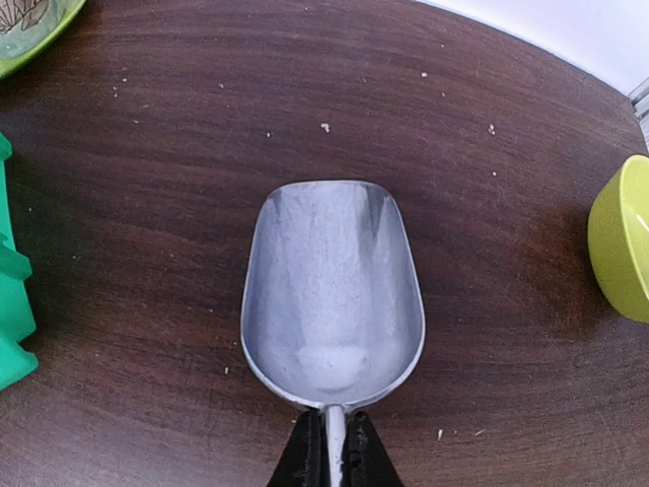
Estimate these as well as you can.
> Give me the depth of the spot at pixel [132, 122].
approx. 17.1 centimeters
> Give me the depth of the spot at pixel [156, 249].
approx. 15.3 centimeters
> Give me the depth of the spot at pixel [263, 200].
approx. 16.8 centimeters
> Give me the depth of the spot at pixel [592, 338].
approx. 17.0 centimeters
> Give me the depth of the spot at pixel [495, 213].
approx. 18.4 centimeters
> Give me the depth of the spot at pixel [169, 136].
approx. 17.2 centimeters
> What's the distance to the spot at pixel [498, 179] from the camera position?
approx. 19.2 centimeters
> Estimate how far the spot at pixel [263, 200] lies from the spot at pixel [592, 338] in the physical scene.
approx. 21.8 centimeters
